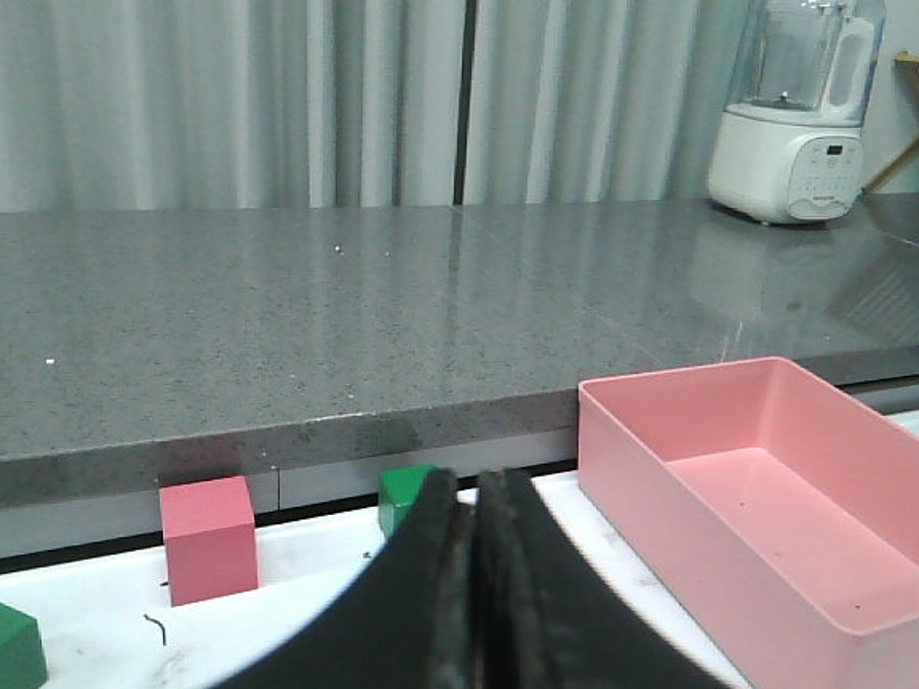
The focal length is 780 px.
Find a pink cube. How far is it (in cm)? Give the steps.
Pixel: (205, 515)
Endpoints: (203, 482), (216, 594)
Size in pixels = sqrt((216 - 203)^2 + (594 - 482)^2) = 113 px
Actual size: about 8.1 cm
Depth = focal length * actual size / size in pixels = 780 * 8.1 / 113 = 55.9 cm
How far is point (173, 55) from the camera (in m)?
1.054
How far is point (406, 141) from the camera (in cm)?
123.1
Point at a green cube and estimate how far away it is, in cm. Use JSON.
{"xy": [10, 670], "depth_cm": 45.8}
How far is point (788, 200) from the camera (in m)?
1.246
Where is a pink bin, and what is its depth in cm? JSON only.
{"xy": [827, 542], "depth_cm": 67.4}
